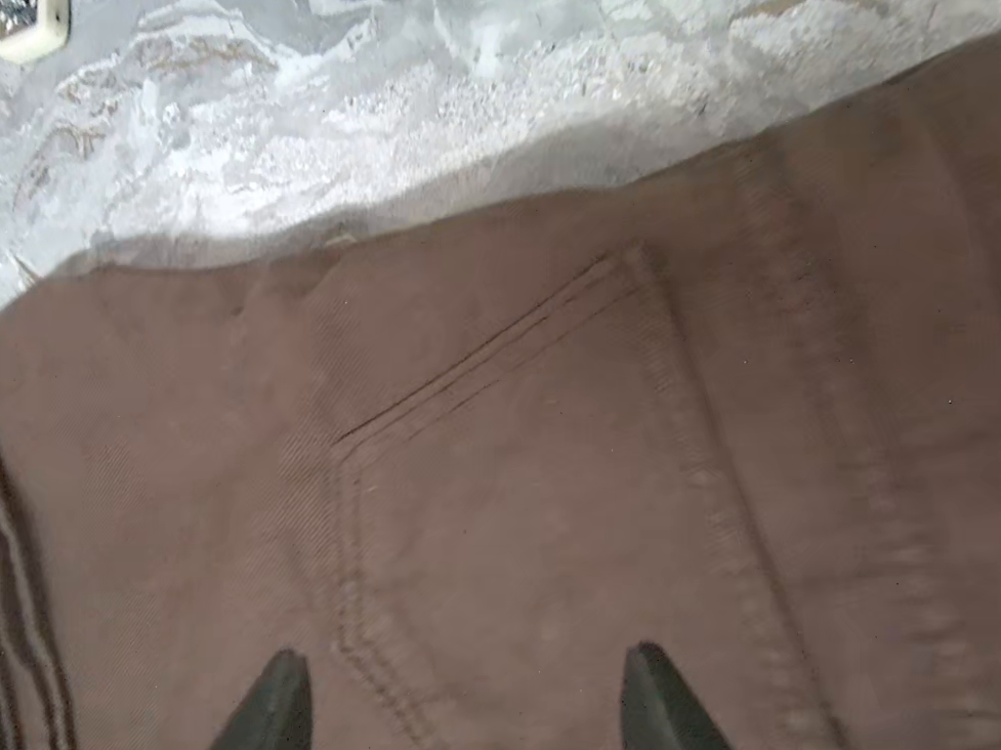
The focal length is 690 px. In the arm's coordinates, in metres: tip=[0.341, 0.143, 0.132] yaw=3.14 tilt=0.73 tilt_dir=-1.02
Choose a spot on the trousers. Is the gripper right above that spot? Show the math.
Trousers: at (588, 435)
Going straight down, the gripper lands at: (608, 544)
Gap right in the picture ≈ -0.005 m
Gap up in the picture ≈ 0.026 m
Picture right, in the arm's axes = (cos(yaw), sin(yaw)) = (cos(3.14), sin(3.14)) = (-1.000, 0.002)
Picture up, in the arm's axes = (-sin(yaw), cos(yaw)) = (-0.002, -1.000)
Move = gap right · picture right + gap up · picture up = -0.005 · (-1.000, 0.002) + 0.026 · (-0.002, -1.000) = (0.005, -0.026) m
Target = tip + move = (0.341, 0.143) + (0.005, -0.026) = (0.346, 0.117) m
Length of the move = √(0.005² + (-0.026)²) = 0.026 m
Lined up (within 0.02 m)? 0.026 ≥ 0.02, so no
